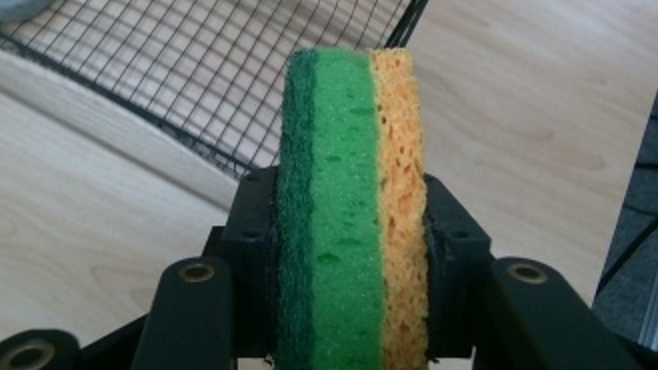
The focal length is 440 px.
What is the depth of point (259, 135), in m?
0.289
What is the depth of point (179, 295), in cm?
6.6
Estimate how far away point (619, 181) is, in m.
0.305
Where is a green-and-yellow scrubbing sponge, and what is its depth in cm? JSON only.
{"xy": [351, 191], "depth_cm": 7.5}
